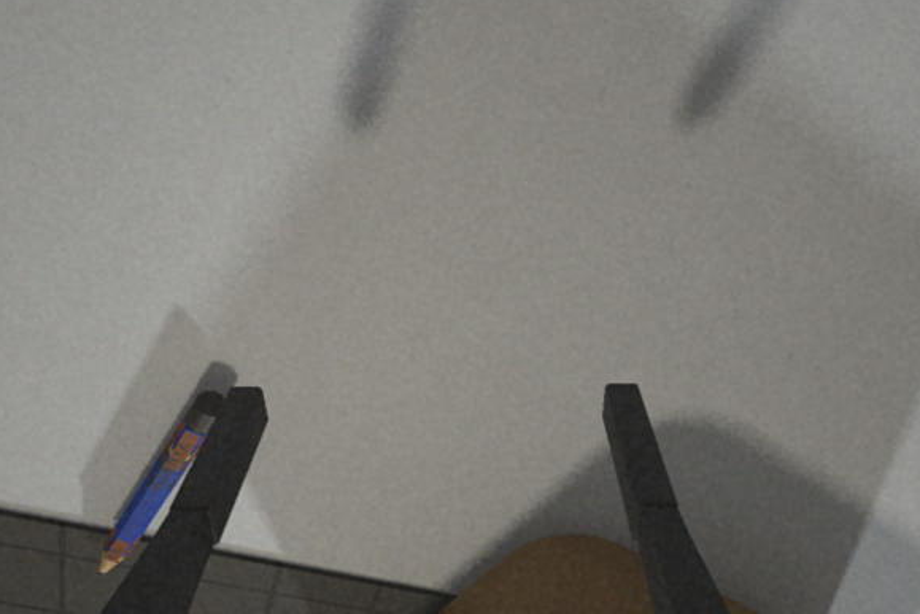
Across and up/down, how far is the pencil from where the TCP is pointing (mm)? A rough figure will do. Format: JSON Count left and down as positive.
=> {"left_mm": 94, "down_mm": 72}
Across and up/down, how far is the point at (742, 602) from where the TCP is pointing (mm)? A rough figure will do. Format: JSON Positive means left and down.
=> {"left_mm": -118, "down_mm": 160}
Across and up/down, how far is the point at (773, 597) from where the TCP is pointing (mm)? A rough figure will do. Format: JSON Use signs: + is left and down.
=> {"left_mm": -130, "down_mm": 156}
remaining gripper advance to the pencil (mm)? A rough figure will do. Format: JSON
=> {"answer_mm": 45}
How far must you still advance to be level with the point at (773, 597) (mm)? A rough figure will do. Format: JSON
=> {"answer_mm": 60}
